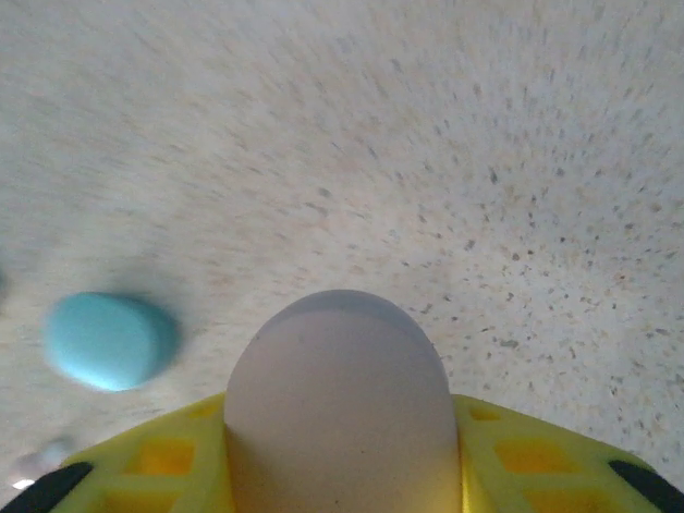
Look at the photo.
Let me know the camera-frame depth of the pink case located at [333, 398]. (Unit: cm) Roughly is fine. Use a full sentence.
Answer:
The z-distance from the camera to the pink case located at [333, 398] is 7 centimeters.
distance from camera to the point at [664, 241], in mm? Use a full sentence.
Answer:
Along the camera's viewing axis, the point at [664, 241] is 179 millimeters out.
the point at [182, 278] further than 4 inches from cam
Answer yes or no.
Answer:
yes
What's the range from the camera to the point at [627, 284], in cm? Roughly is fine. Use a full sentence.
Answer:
The camera is separated from the point at [627, 284] by 18 centimeters.
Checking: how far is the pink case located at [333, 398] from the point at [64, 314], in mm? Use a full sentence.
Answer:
distance from the pink case located at [333, 398] to the point at [64, 314] is roughly 183 millimeters
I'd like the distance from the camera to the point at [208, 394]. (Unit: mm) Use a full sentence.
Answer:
From where the picture was taken, the point at [208, 394] is about 211 millimeters away.
